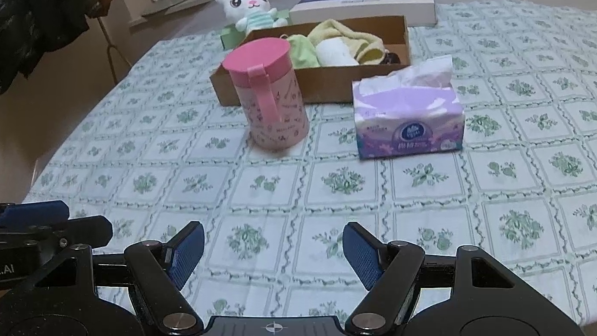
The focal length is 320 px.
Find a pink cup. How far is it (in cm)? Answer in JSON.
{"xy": [261, 71], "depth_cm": 37.6}
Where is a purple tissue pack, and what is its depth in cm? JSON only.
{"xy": [416, 119], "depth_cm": 34.1}
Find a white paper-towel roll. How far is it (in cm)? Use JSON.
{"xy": [333, 51], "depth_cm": 52.5}
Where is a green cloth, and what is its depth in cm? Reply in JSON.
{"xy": [301, 53], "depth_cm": 55.8}
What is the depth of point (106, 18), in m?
1.616
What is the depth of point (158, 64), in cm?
86.1
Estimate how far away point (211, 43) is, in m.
0.880
